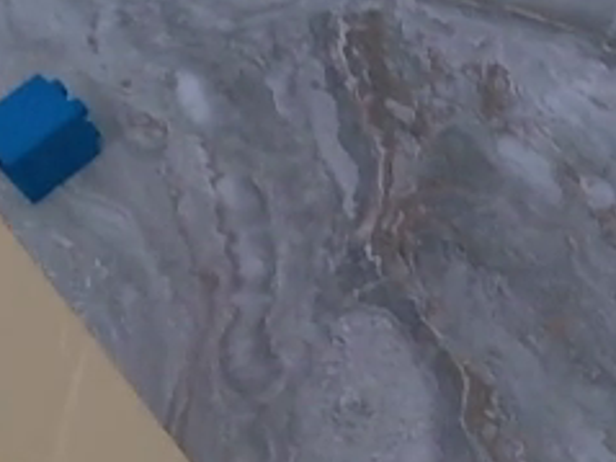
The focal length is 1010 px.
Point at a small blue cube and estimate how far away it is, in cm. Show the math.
Position in the image: (37, 135)
Opposite edges: (8, 93), (71, 175)
Apparent size = sqrt((71 - 8)**2 + (175 - 93)**2) = 103 px
Actual size ~ 4.4 cm
Distance = focal length * actual size / apparent size = 1010 * 4.4 / 103 = 43.1 cm
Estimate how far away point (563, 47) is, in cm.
45.8
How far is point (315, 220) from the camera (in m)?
0.43
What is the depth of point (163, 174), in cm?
44.7
